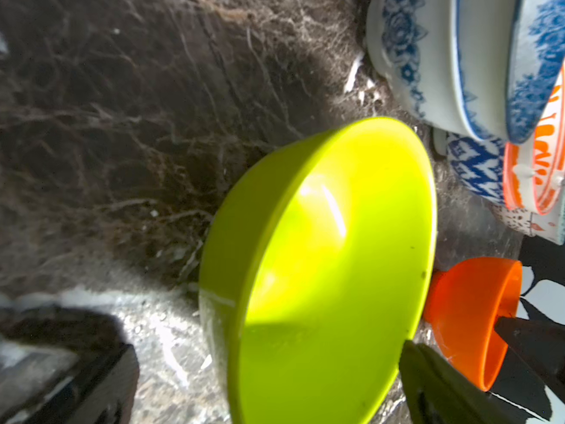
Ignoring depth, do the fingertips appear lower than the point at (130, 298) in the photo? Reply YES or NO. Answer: YES.
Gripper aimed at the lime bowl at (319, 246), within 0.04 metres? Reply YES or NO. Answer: YES
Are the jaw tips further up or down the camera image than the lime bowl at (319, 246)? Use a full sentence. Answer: In the camera image, the jaw tips appear further down.
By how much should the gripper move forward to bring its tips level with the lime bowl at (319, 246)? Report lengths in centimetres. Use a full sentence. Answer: To be level with the lime bowl at (319, 246), the gripper must still advance 5.6 centimetres.
